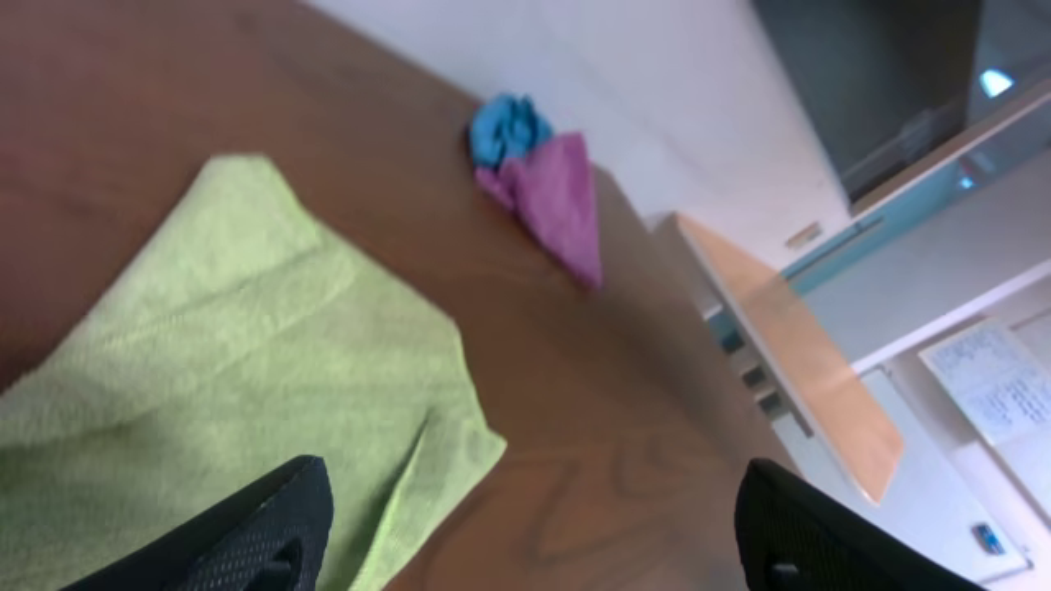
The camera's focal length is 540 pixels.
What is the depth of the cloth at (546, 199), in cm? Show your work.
Real span ~ 16.0 cm
Endpoints: (528, 155), (578, 278)
Apparent span = sqrt((578 - 528)**2 + (278 - 155)**2) = 133 px
Distance = focal length * real span / apparent span = 540 * 16.0 / 133 = 65.0 cm
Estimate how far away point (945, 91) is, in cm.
141.5
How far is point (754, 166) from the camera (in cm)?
131.9
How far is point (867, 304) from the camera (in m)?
2.494
